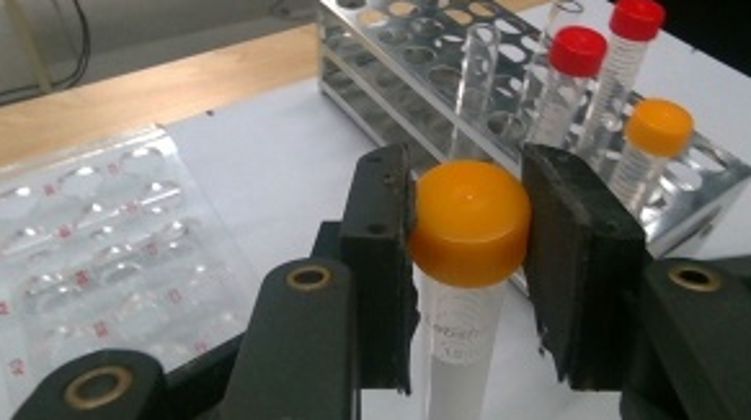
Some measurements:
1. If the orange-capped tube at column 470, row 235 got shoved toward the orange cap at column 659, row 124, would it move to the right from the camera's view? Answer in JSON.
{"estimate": "yes"}
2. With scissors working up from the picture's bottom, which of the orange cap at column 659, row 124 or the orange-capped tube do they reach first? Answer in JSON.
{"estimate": "the orange-capped tube"}
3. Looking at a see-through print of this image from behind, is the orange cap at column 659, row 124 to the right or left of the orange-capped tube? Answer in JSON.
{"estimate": "left"}
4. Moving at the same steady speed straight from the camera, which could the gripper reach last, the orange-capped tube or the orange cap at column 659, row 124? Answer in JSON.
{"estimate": "the orange cap"}
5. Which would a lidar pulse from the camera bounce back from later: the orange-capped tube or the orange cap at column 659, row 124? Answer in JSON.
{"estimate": "the orange cap"}
